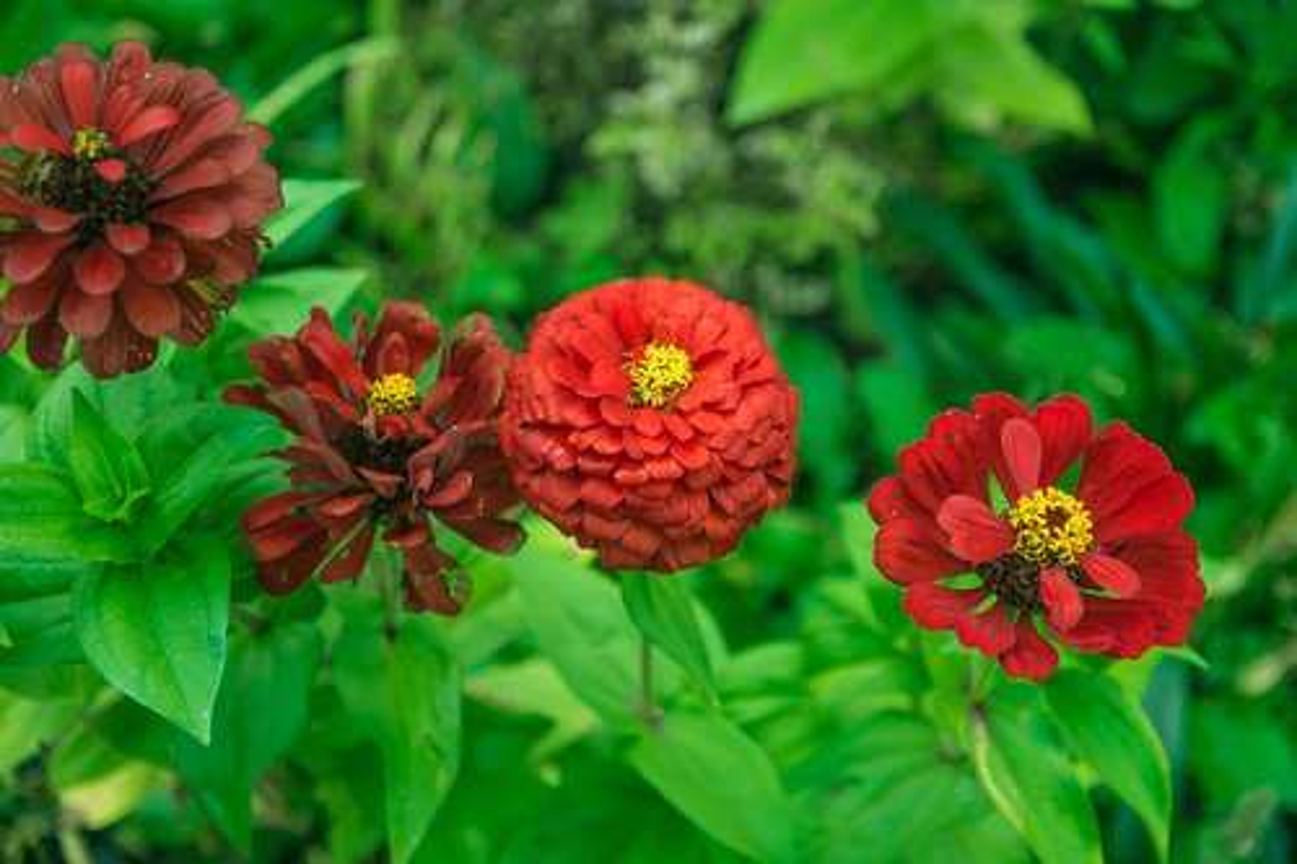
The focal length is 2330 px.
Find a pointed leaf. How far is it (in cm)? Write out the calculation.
Location: (162, 629)
Edges: (149, 561), (180, 727)
Span in the image = √((180 − 149)² + (727 − 561)²) = 169 px
Real span ≈ 3.5 cm
Depth = focal length × real span / span in the image = 2330 × 3.5 / 169 = 48.3 cm
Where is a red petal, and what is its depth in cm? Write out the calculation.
Location: (1147, 509)
Edges: (1095, 538), (1191, 489)
Span in the image = √((1191 − 1095)² + (538 − 489)²) = 108 px
Real span ≈ 2.2 cm
Depth = focal length × real span / span in the image = 2330 × 2.2 / 108 = 47.5 cm
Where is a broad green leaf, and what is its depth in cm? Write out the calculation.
Location: (252, 722)
Edges: (211, 816), (294, 624)
Span in the image = √((294 − 211)² + (816 − 624)²) = 209 px
Real span ≈ 4.8 cm
Depth = focal length × real span / span in the image = 2330 × 4.8 / 209 = 53.5 cm
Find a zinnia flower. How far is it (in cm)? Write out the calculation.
Location: (1038, 535)
Edges: (875, 489), (1202, 582)
Span in the image = √((1202 − 875)² + (582 − 489)²) = 340 px
Real span ≈ 7.0 cm
Depth = focal length × real span / span in the image = 2330 × 7.0 / 340 = 48.0 cm
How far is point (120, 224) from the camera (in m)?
0.461
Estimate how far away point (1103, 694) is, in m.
0.529
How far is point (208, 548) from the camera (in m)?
0.502
